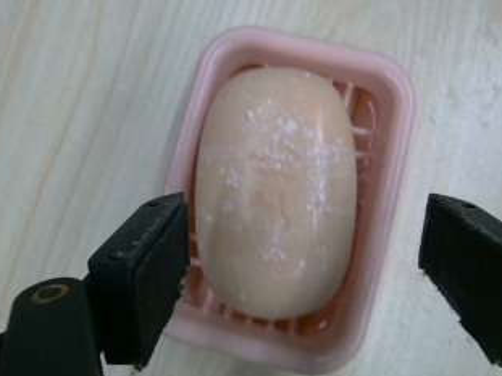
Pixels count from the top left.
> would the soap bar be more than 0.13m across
No
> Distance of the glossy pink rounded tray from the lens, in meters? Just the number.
0.128
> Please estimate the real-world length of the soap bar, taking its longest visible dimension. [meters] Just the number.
0.089
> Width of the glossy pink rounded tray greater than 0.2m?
No
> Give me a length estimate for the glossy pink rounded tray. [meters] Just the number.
0.123
